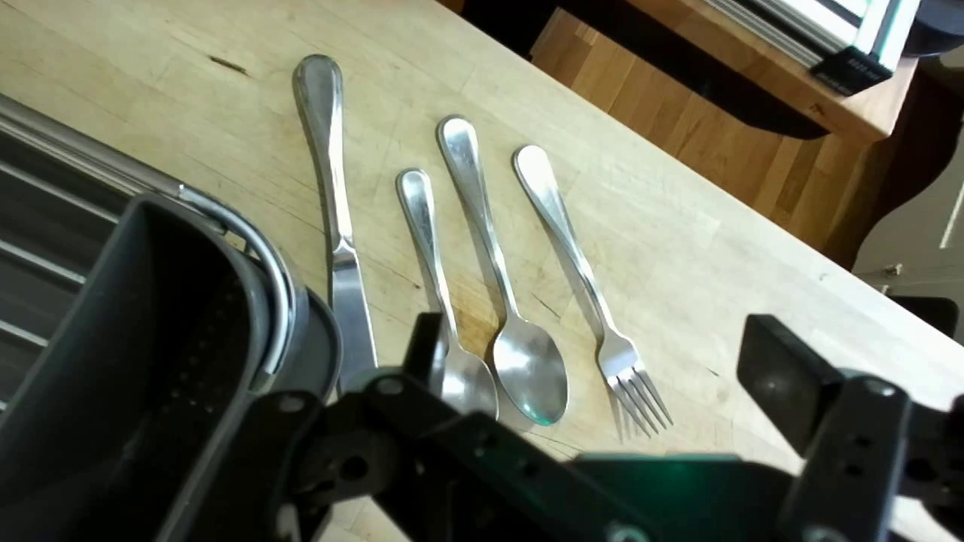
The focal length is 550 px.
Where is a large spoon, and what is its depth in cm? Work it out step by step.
Position in the image: (527, 358)
Edge pixels: (437, 126), (551, 423)
Apparent size = sqrt((551 - 437)**2 + (423 - 126)**2) = 318 px
Physical size ~ 19.0 cm
Depth = focal length * physical size / apparent size = 550 * 19.0 / 318 = 32.9 cm
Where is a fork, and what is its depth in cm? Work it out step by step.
Position in the image: (630, 385)
Edge pixels: (519, 149), (653, 430)
Apparent size = sqrt((653 - 519)**2 + (430 - 149)**2) = 311 px
Physical size ~ 19.9 cm
Depth = focal length * physical size / apparent size = 550 * 19.9 / 311 = 35.2 cm
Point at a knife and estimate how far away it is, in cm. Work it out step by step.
Position in the image: (316, 83)
Edge pixels: (314, 55), (354, 379)
Apparent size = sqrt((354 - 314)**2 + (379 - 55)**2) = 326 px
Physical size ~ 18.8 cm
Depth = focal length * physical size / apparent size = 550 * 18.8 / 326 = 31.7 cm
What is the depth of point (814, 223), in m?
1.457
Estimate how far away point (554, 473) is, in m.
0.083
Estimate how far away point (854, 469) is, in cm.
8.4
